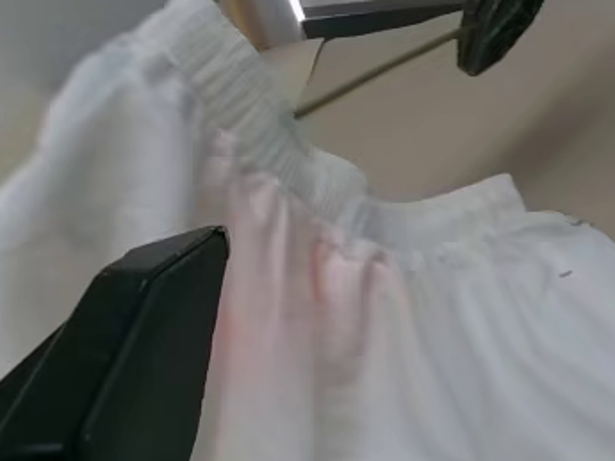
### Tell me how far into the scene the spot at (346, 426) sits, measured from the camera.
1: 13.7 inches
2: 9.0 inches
1

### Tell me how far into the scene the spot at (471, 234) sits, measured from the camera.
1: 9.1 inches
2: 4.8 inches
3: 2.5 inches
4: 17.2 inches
4

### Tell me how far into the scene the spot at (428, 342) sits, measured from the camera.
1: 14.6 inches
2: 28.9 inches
1

